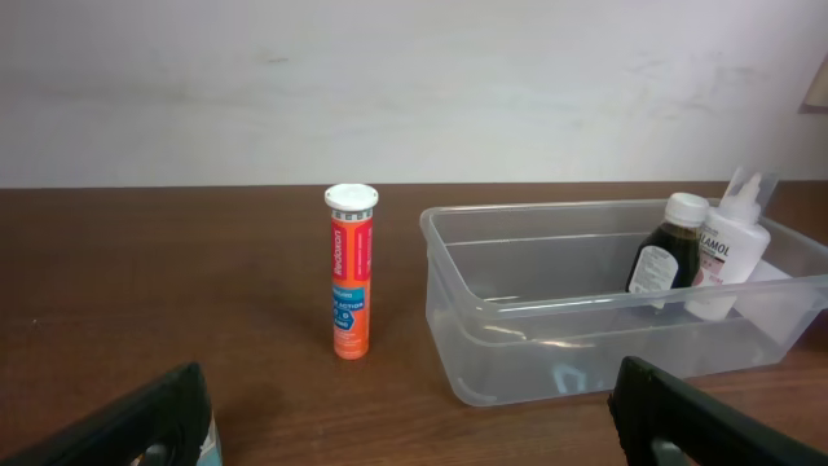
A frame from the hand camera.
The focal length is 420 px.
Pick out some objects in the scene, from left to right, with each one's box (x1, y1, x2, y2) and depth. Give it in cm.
orange tablet tube: [325, 184, 378, 360], 26.2 cm
clear plastic bin: [420, 201, 828, 406], 25.3 cm
dark brown bottle: [625, 193, 708, 293], 36.4 cm
white squeeze bottle: [684, 170, 776, 321], 36.3 cm

